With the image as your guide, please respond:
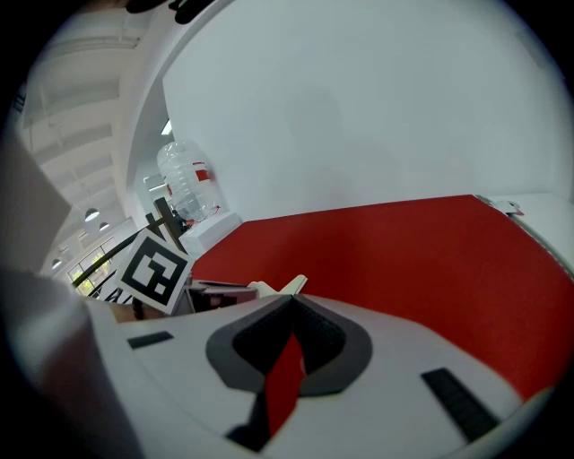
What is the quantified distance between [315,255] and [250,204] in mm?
521

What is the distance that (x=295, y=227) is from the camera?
1.733 ft

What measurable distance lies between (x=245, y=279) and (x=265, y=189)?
45.2 cm

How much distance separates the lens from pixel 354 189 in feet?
1.616

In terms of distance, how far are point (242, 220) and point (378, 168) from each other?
751 millimetres

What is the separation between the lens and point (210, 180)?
0.701 meters

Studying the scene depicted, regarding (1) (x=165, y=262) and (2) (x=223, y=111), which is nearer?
(1) (x=165, y=262)

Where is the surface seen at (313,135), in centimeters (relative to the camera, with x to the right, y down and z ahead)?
(9.4, -35.4, 45.7)

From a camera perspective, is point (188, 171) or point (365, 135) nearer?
point (365, 135)

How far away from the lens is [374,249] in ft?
0.936

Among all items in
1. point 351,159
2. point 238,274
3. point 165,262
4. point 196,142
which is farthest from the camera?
point 196,142

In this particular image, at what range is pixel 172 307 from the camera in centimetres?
9.6

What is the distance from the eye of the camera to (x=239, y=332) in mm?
53

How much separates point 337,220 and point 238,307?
1.460 ft

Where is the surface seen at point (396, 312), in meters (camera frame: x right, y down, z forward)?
(0.164, 0.129, 0.153)

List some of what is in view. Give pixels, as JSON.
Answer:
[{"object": "clip", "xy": [293, 285]}]

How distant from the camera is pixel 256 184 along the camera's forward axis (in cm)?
65.7

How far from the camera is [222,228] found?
697 mm
